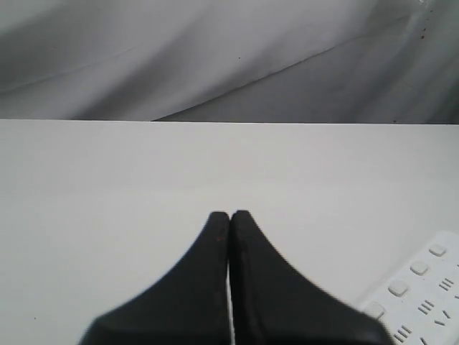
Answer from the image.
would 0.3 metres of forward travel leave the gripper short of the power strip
No
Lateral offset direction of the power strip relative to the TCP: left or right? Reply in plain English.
For alignment with the power strip, the direction of travel is right.
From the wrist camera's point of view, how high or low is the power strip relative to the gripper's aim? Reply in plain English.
The TCP, moving up or down in the tool frame to center on the power strip, needs to go 0.153 metres down.
